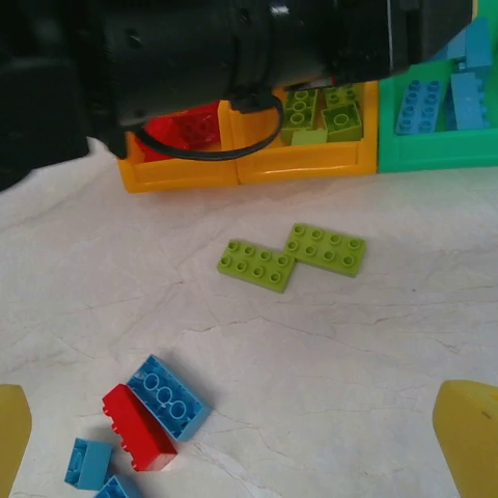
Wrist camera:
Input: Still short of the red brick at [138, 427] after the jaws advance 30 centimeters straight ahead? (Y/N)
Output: N
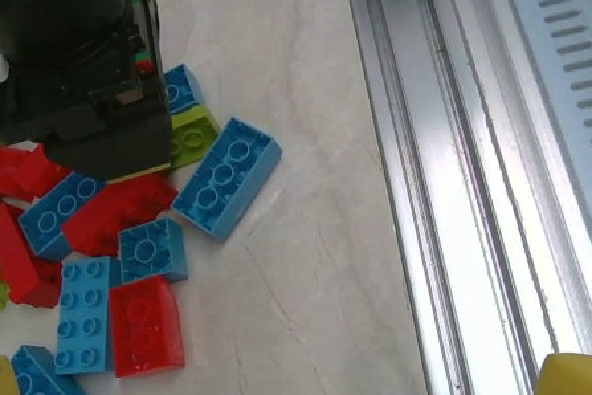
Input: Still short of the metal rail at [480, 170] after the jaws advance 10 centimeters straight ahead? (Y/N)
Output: Y
